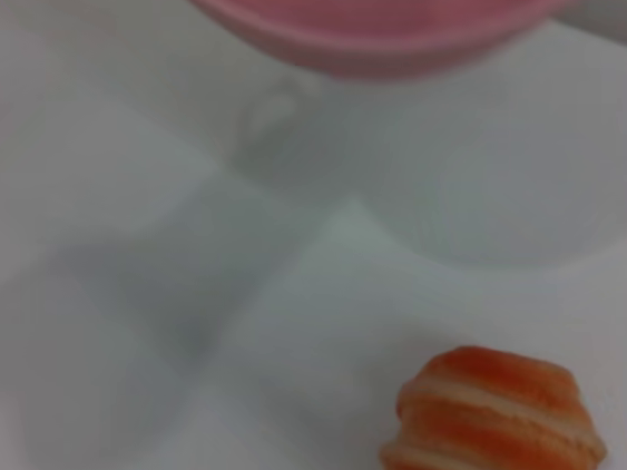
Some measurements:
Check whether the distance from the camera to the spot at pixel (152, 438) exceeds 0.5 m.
no
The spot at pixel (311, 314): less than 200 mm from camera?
no
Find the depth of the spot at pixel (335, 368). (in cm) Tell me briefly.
The spot at pixel (335, 368) has a depth from the camera of 24.9 cm.
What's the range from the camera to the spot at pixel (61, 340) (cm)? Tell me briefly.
From where the picture was taken, the spot at pixel (61, 340) is about 26.7 cm away.
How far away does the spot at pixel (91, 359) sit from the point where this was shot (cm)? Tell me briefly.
The spot at pixel (91, 359) appears at a camera distance of 26.1 cm.
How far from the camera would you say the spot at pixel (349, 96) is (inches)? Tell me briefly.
The z-distance from the camera to the spot at pixel (349, 96) is 12.9 in.
